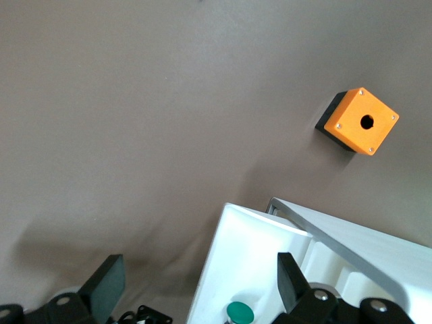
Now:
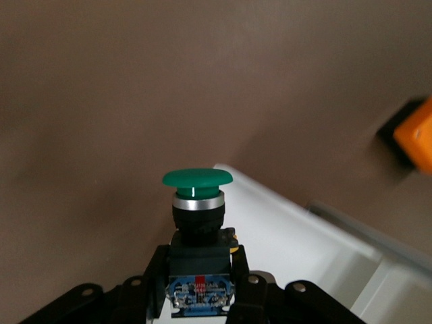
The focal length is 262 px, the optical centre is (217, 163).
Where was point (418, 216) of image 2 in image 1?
[370, 189]
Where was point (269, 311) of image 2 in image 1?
on the gripper
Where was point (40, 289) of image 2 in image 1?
hidden
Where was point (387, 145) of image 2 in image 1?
[326, 136]
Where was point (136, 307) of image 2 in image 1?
on the gripper
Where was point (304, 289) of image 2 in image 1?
on the gripper
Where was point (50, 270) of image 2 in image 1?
hidden
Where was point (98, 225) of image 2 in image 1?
[104, 251]
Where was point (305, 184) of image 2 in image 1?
[263, 184]
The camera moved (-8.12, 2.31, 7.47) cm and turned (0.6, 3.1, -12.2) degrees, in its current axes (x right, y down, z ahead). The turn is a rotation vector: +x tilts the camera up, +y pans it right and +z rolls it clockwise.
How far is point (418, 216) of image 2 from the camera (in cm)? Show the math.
In image 1: (370, 189)
Lens distortion: small
Corrected for the turn = (370, 189) rotated by (-0.6, -3.1, 12.2) degrees = (343, 220)
Shift in x = 343 − 418 = -75 px
Pixels from centre = 343 − 217 = 126 px
Depth = (focal length × move right − pixels from centre × move ahead) ÷ shift = (262 × (-8.12) − 126 × 7.47) ÷ (-75) = (-2127.44 − 941.22) ÷ (-75) = -3068.66 ÷ (-75) = 40.9 cm
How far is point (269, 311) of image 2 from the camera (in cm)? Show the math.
In image 1: it moves with the camera, so can't triangulate
Estimated depth ≈ 10.4 cm
